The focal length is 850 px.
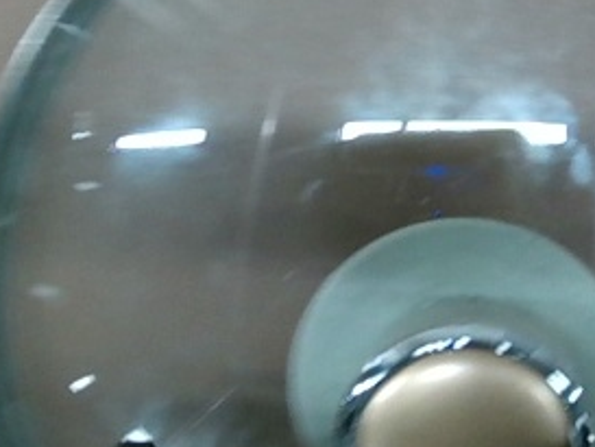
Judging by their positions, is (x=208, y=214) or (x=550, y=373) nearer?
(x=550, y=373)

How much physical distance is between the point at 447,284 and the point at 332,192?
5.7 cm

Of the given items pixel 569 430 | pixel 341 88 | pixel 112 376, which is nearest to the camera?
pixel 569 430

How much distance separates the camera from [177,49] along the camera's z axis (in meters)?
0.204

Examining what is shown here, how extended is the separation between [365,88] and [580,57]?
51 millimetres

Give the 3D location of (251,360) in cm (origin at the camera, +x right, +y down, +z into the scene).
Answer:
(-1.1, 3.4, 21.7)

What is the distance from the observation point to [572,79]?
19.0 centimetres

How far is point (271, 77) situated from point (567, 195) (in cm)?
7.6

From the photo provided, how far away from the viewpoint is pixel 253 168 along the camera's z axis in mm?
207

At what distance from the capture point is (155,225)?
8.42 inches

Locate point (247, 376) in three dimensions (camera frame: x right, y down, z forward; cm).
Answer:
(-1.2, 3.7, 21.8)

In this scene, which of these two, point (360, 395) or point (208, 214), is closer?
point (360, 395)

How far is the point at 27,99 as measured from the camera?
213 millimetres

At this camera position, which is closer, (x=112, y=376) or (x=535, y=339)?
(x=535, y=339)

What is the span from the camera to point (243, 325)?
21.5 centimetres

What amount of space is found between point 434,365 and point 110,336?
0.107 metres

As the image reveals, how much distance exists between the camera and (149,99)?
0.208 m

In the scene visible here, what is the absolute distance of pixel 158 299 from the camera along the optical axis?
0.714 feet

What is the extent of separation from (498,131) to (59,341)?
0.394ft

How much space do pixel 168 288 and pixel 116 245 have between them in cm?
1.7

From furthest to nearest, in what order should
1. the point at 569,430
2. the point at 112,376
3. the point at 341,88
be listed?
the point at 112,376, the point at 341,88, the point at 569,430

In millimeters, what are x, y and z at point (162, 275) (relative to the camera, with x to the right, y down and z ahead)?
(-32, 12, 216)

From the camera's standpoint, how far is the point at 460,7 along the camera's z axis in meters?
0.191
